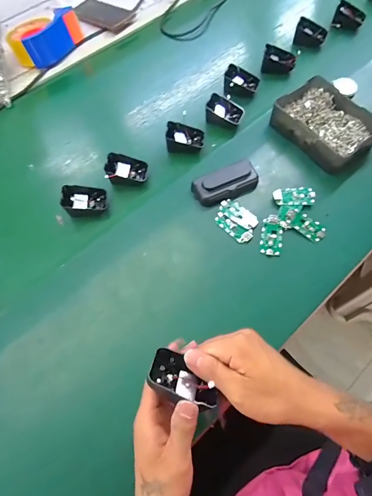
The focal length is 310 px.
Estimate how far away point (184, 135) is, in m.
0.53
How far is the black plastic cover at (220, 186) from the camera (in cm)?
49.9
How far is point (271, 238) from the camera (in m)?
0.47
